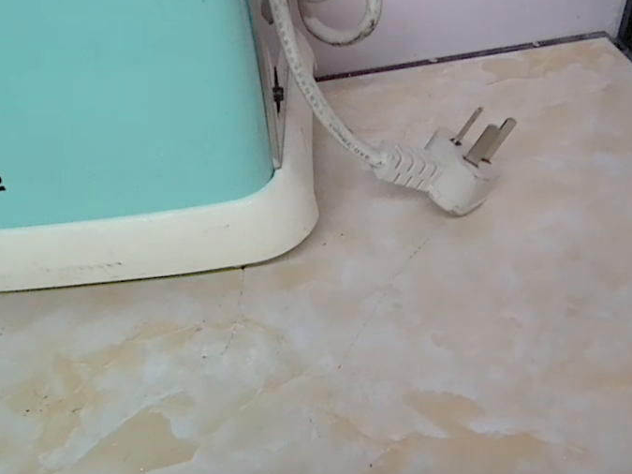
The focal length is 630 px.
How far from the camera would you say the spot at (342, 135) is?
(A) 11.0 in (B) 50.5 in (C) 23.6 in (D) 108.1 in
A
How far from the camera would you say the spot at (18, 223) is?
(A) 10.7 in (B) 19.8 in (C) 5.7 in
A
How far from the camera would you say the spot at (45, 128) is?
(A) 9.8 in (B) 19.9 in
A
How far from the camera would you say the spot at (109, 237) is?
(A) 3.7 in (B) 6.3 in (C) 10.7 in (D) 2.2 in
C
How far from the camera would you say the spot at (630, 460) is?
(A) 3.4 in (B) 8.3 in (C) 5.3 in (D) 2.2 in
B
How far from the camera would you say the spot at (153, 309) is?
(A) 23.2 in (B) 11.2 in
B
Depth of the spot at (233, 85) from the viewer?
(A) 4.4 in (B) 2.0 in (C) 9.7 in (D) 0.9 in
C
